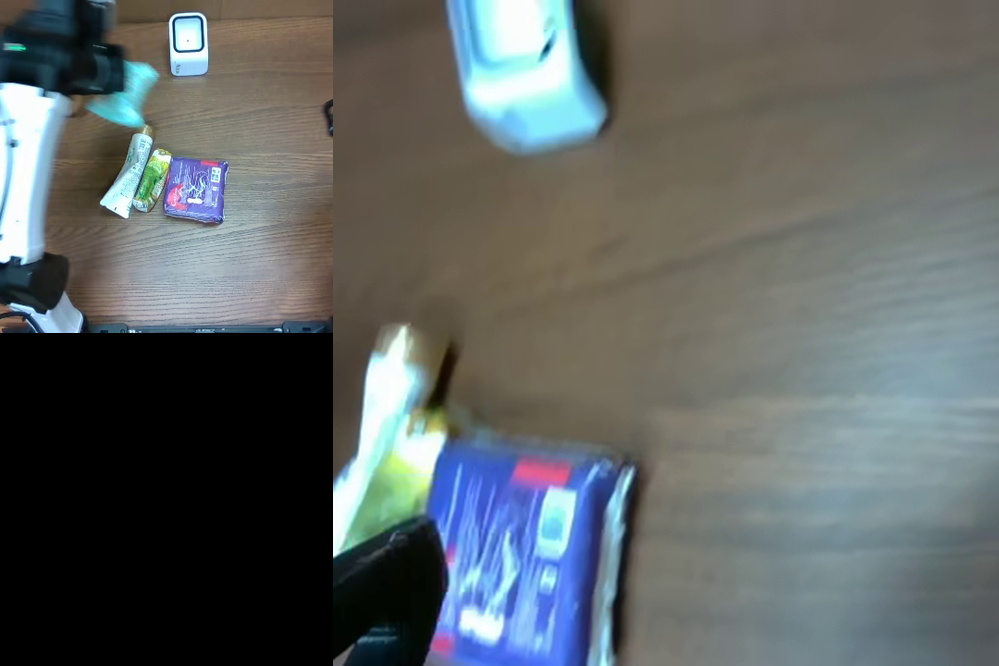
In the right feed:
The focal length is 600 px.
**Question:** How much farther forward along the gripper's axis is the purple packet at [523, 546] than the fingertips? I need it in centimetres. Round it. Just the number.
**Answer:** 19

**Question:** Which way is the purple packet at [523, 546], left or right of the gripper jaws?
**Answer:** left

